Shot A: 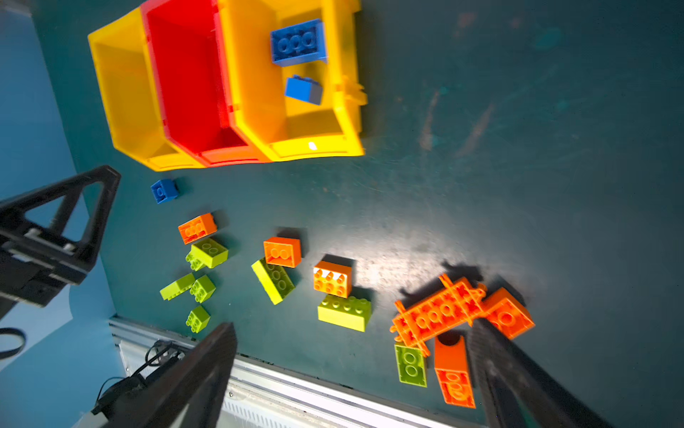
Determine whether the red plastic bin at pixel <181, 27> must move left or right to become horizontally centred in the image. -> right
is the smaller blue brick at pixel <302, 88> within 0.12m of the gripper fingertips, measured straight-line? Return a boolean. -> false
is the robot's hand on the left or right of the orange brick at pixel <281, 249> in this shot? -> right
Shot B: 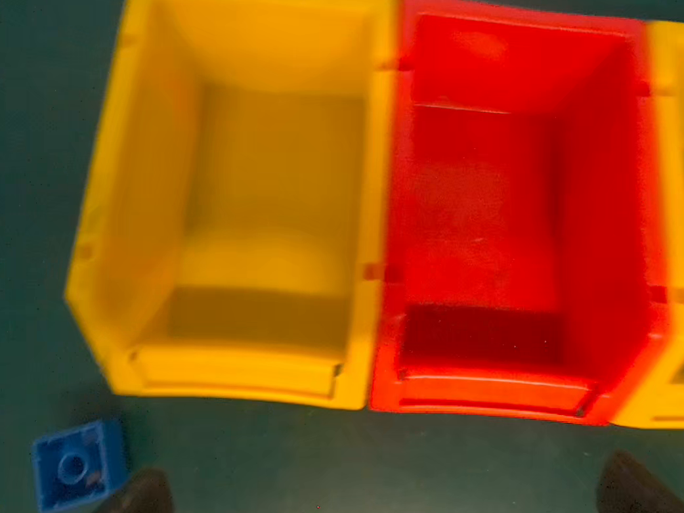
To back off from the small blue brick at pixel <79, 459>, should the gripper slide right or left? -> right
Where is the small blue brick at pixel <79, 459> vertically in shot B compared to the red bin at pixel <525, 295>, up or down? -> down
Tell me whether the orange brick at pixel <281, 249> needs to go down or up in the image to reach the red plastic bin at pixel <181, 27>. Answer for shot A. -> up
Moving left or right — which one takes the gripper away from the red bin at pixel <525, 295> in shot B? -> left
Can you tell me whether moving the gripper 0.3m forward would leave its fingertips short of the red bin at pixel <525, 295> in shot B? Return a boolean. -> false
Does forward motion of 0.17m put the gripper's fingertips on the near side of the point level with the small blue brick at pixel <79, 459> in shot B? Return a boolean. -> false
